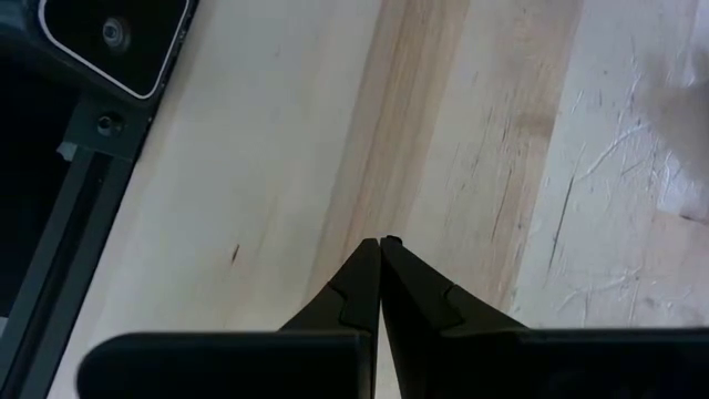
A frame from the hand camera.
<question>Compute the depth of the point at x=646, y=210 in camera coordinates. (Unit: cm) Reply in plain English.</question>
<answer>The depth is 13.7 cm.</answer>
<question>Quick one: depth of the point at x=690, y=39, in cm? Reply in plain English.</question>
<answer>About 14.5 cm from the camera.</answer>
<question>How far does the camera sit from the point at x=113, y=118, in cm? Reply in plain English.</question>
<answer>Maybe 12.4 cm.</answer>
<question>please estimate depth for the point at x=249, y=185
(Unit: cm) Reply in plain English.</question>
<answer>Approximately 12.9 cm.</answer>
